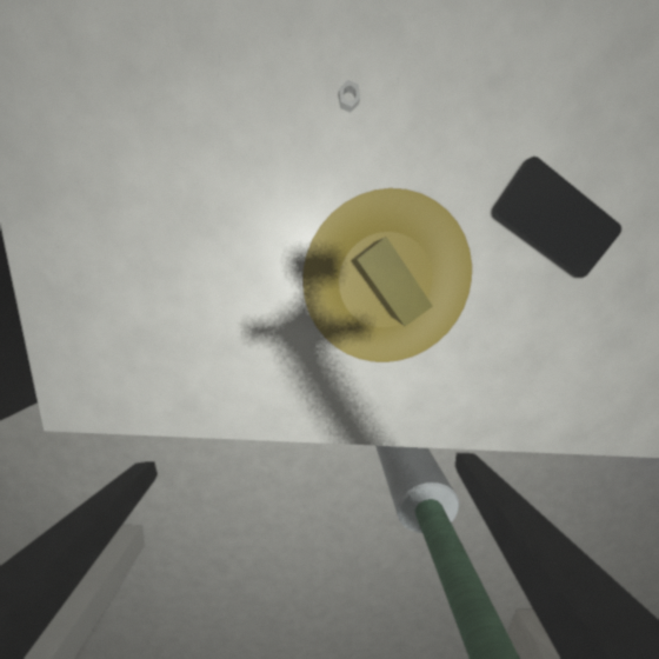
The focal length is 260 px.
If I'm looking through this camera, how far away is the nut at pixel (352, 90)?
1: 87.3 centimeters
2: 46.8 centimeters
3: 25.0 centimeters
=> 3
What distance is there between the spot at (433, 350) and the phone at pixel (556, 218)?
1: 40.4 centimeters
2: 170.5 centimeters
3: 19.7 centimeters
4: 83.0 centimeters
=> 3
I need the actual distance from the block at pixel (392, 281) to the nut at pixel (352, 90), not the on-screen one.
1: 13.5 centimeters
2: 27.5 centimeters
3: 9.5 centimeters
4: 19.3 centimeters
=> 4
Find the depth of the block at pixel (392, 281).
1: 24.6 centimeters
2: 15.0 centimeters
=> 1
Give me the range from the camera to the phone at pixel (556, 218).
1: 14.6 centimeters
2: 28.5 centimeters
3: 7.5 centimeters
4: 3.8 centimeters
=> 2
